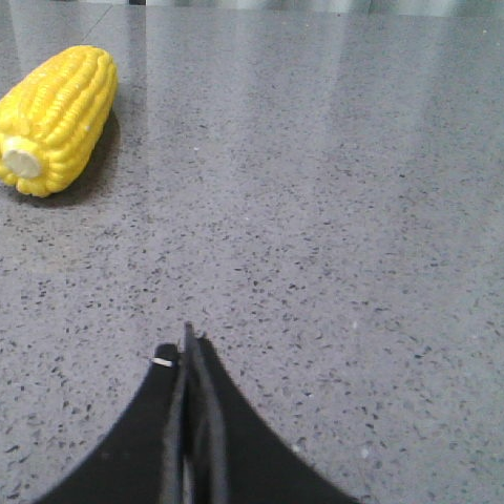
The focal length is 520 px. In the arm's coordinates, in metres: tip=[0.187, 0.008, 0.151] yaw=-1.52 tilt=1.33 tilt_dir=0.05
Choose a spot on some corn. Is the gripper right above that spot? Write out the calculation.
Corn: pixel (53, 118)
Where the gripper would land: (192, 492)
Error right in the picture ≈ -0.060 m
Error up in the picture ≈ 0.152 m
Picture right, in the arm's axes = (cos(yaw), sin(yaw)) = (cos(-1.52), sin(-1.52)) = (0.051, -0.999)
Picture up, in the arm's axes = (-sin(yaw), cos(yaw)) = (0.999, 0.051)
Move = error right * picture right + error up * picture up = -0.060 * (0.051, -0.999) + 0.152 * (0.999, 0.051) = (0.149, 0.068) m
Goal = tip + move = (0.187, 0.008) + (0.149, 0.068) = (0.336, 0.076) m
Distance to move = sqrt(0.149^2 + 0.068^2) = 0.164 m
Lined up (within 0.02 m)? 0.164 >= 0.02, so no
